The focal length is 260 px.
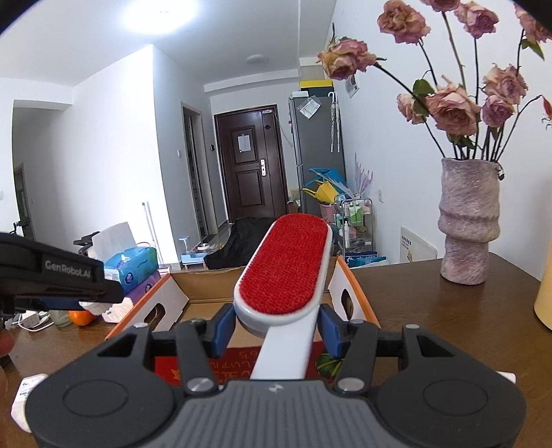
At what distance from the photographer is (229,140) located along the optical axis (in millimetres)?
4382

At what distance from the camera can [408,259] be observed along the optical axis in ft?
4.230

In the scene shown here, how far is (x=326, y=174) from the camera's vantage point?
2463mm

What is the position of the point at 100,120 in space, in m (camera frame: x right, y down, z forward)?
(-2.134, -1.536, 2.253)

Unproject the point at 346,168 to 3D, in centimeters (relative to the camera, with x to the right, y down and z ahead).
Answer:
(76.3, -89.7, 270.1)

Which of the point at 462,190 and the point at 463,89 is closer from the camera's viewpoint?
the point at 463,89

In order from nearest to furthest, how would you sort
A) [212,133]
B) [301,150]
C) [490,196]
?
[490,196]
[301,150]
[212,133]

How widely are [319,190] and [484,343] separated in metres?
2.426

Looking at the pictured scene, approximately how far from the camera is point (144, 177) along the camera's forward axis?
2.477 metres

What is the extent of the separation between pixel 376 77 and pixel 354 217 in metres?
1.024

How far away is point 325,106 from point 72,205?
348.6 cm

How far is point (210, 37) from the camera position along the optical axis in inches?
86.48

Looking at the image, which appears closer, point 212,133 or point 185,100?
point 185,100

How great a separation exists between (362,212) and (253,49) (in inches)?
110.47

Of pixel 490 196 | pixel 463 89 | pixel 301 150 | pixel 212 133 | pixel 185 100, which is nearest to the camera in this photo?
pixel 463 89

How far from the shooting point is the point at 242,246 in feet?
5.834

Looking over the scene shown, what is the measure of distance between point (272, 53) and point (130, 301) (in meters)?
3.871

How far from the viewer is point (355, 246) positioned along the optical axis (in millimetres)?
1994

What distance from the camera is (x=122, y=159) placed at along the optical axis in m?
2.405

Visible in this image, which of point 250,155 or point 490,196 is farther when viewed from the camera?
point 250,155

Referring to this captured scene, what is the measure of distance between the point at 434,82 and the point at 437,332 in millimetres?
383

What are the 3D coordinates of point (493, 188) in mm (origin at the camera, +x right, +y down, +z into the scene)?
(381, -106, 325)

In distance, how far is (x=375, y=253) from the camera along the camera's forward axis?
1.905 m
